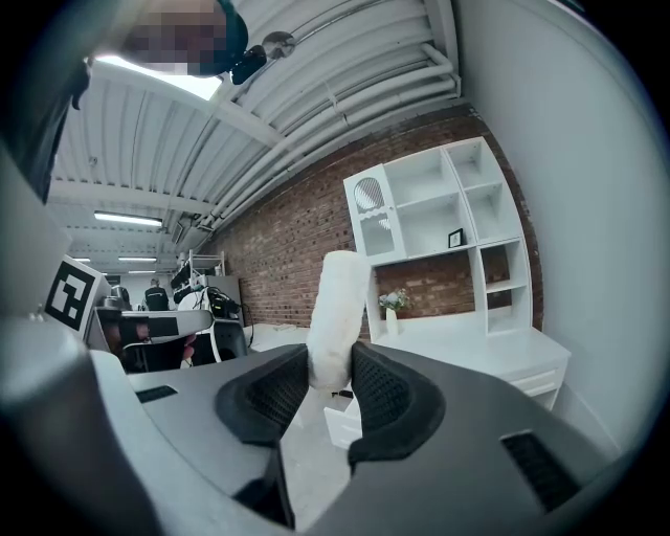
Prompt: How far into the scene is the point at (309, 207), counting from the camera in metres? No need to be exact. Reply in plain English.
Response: In this image, the depth of the point at (309, 207) is roughly 1.6 m.

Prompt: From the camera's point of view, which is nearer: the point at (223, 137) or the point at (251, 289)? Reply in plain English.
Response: Depth-wise, of the point at (223, 137) and the point at (251, 289), the nearer is the point at (223, 137).

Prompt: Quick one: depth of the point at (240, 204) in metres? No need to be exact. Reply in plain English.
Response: The z-distance from the camera to the point at (240, 204) is 2.0 m.

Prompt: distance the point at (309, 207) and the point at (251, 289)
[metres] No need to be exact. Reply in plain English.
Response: The distance separating the point at (309, 207) and the point at (251, 289) is roughly 1.4 m.

